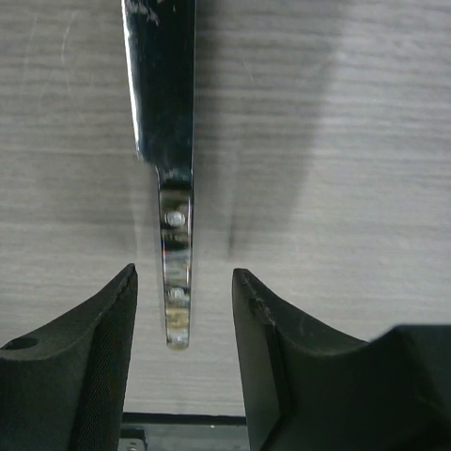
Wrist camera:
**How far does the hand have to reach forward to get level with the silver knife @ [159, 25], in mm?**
9 millimeters

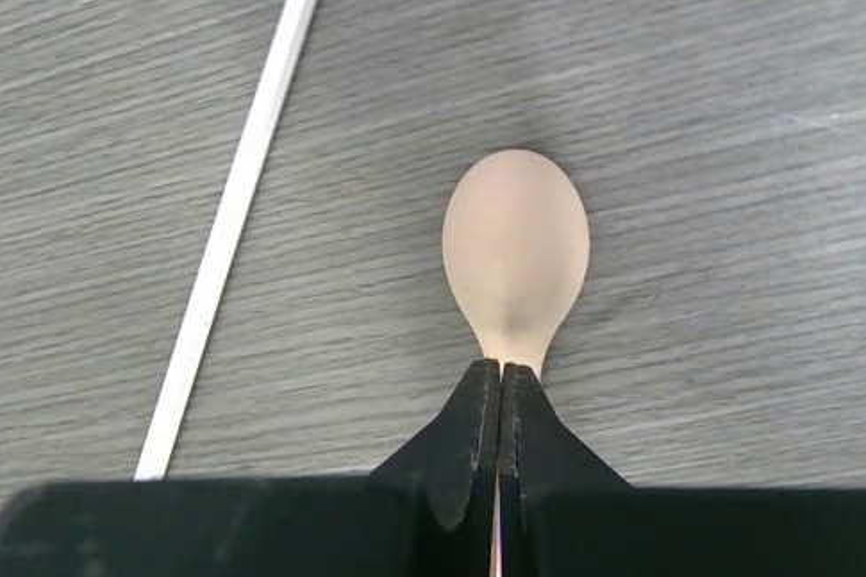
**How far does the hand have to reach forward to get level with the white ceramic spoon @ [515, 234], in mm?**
26 millimeters

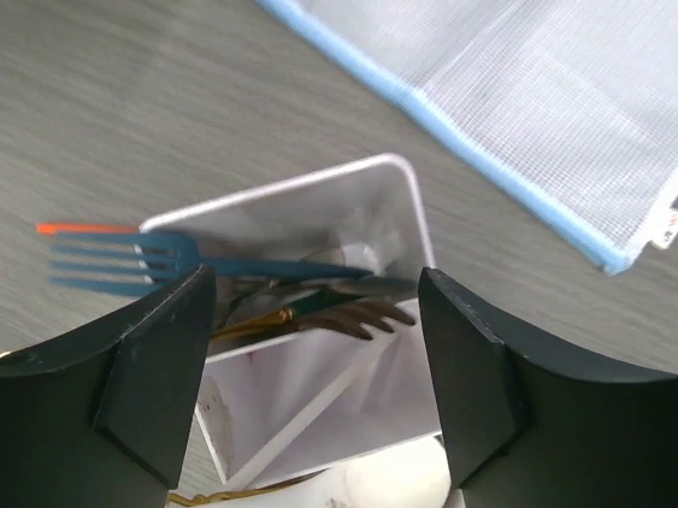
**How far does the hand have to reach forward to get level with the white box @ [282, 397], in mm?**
14 millimeters

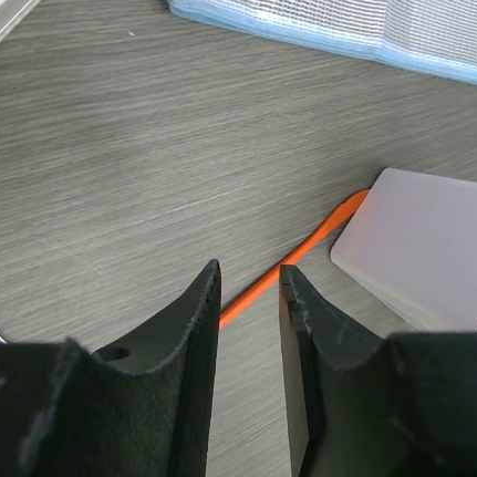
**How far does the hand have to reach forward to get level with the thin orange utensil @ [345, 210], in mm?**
139 millimeters

